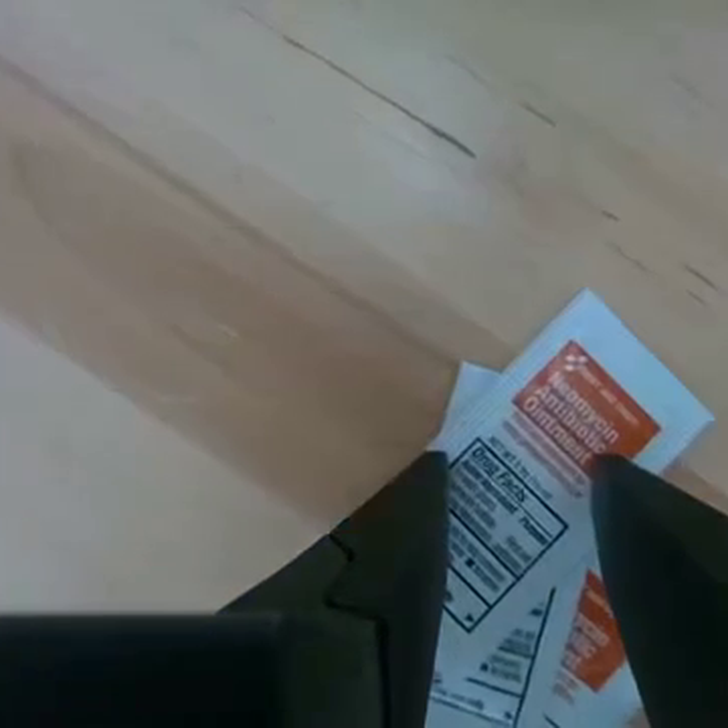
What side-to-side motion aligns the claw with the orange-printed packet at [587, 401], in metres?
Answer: Right 0.012 m.
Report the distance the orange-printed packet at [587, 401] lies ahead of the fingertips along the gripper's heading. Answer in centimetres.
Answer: 1.2 cm.
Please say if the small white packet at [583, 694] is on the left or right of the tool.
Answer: Right.
